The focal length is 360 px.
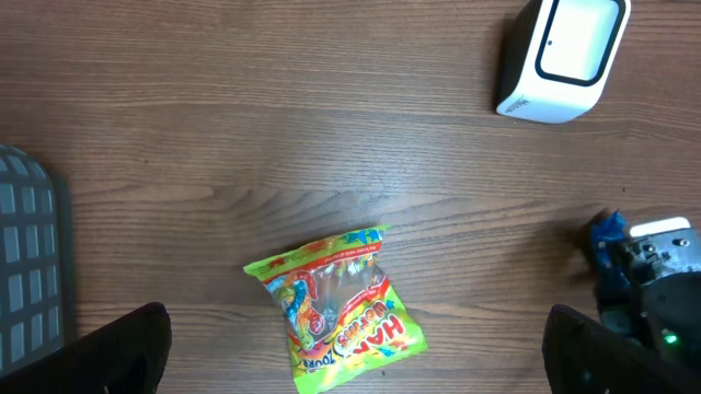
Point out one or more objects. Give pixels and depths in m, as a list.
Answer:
- scanner (559, 55): 0.344 m

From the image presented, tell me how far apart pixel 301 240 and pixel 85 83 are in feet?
0.909

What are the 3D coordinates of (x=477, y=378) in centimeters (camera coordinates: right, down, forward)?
(14.0, 20.3, 39.9)

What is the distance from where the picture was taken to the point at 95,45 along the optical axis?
36.8 centimetres

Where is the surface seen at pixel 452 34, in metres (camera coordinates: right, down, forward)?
(0.116, -0.190, 0.409)

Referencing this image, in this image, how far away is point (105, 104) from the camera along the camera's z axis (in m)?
0.367

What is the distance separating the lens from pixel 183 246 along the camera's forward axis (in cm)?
37.0

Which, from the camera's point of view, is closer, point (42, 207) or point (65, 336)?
point (42, 207)

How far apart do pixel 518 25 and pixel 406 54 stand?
0.125m

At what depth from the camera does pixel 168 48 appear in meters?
0.375

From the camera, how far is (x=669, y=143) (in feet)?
1.423

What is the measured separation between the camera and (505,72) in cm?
39.8

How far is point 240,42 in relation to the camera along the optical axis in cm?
38.4

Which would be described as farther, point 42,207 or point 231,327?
point 231,327

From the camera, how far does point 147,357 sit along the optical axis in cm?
8.1

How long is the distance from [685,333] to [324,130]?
1.079ft

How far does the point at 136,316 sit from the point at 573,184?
1.513 feet
